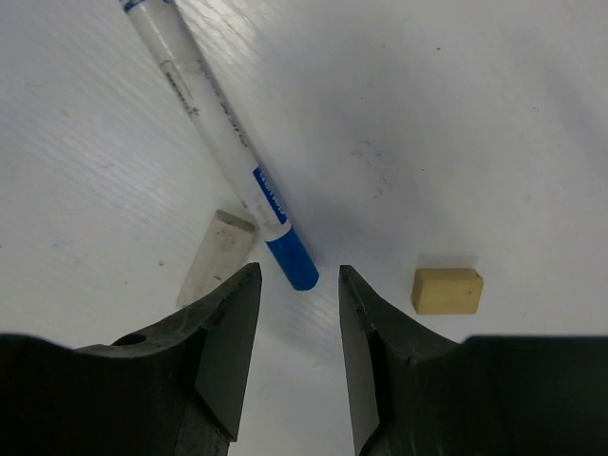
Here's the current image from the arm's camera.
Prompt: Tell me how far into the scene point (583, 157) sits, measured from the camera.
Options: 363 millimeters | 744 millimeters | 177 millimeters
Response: 177 millimeters

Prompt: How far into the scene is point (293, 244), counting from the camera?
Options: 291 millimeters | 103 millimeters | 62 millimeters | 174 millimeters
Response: 174 millimeters

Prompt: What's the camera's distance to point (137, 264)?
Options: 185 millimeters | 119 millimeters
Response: 185 millimeters

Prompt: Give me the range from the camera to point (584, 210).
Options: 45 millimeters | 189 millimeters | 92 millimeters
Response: 189 millimeters

